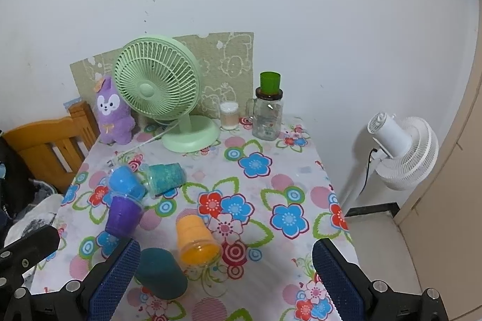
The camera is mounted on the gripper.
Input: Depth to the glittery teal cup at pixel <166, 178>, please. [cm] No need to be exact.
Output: about 46 cm
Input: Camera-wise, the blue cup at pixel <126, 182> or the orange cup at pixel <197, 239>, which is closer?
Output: the orange cup
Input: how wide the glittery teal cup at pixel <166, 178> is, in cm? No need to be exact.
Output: about 8 cm
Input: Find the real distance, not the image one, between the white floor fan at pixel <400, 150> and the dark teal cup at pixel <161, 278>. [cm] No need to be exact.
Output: about 77 cm
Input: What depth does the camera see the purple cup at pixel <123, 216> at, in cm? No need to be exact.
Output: about 39 cm
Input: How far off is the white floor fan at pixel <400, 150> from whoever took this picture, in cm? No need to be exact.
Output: about 55 cm
